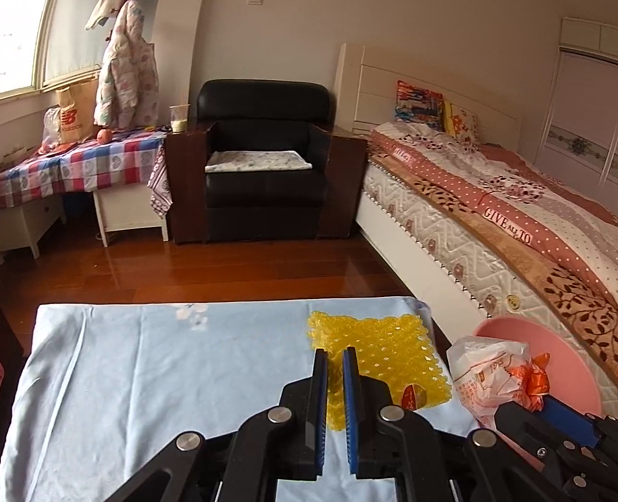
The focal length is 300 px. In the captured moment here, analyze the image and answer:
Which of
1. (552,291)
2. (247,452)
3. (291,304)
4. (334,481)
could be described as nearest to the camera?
(247,452)

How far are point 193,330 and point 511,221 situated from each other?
0.795 meters

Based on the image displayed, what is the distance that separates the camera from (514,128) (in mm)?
2064

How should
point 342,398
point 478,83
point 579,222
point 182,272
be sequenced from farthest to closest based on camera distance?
point 478,83
point 182,272
point 579,222
point 342,398

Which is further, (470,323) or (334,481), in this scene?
(470,323)

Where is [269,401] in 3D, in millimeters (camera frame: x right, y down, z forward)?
(-41, 143, 256)

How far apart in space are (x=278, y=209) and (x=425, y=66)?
4.962 feet

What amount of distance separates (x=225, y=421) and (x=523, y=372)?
0.804 feet

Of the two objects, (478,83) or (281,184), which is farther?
(478,83)

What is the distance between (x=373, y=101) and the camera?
1751 millimetres

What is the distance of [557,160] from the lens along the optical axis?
2.155 metres

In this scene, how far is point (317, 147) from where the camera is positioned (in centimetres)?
148.8

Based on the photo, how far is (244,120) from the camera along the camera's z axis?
62.28 inches

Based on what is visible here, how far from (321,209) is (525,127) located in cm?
239.8

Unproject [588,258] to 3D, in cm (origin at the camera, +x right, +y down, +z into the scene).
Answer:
(65.9, -0.6, 46.7)

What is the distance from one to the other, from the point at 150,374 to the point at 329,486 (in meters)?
0.209

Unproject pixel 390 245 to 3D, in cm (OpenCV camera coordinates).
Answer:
(34.5, -2.5, 123.3)

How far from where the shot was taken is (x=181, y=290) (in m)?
1.119

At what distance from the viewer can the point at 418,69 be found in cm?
169.7

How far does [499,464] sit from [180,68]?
2.002m

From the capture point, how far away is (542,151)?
231.6 centimetres

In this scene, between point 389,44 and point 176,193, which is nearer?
point 176,193

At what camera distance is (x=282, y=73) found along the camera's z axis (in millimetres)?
1677
